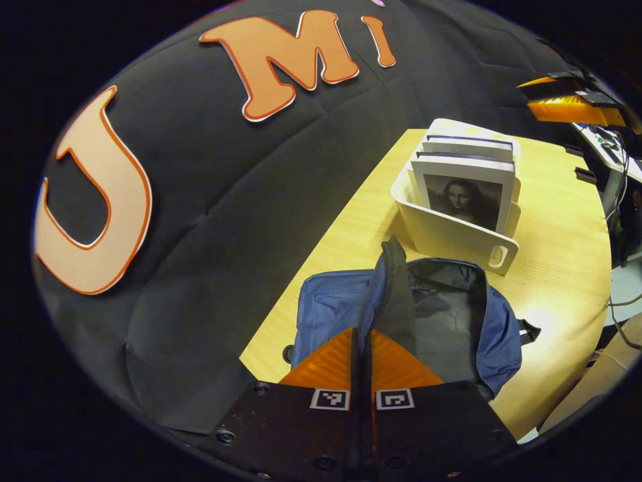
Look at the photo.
Who is nearer to the camera, the surface at x=235, y=286 or the portrait-cover book at x=465, y=197?

It's the portrait-cover book at x=465, y=197.

does the camera sit more than 0.5 metres from the white bookshelf at x=454, y=235
Return a boolean.

False

The surface at x=307, y=110 nearer to the lens than the surface at x=502, y=295? Return a boolean.

False

The blue schoolbag at x=335, y=304: more than 0.2 metres from the lens or not? Return a boolean.

True

How much distance separates the camera from the surface at x=455, y=298? No need to be exact.

Roughly 0.33 metres from the viewpoint.

Please verify whether the lens is less than 0.2 metres from the surface at x=235, y=160. Return a boolean.

False

